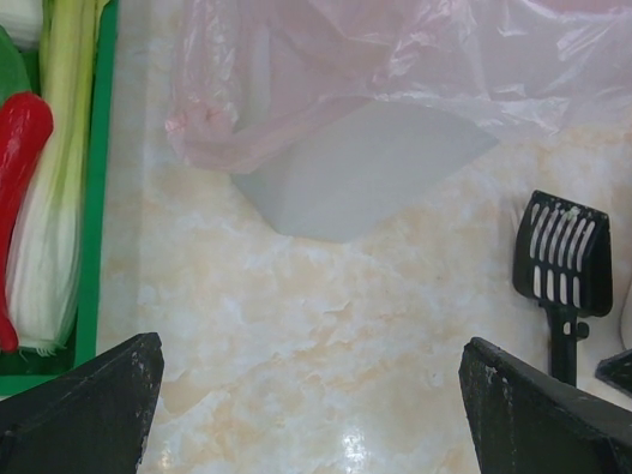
Right now, the green vegetable tray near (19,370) is 10.2 in from the gripper tips.
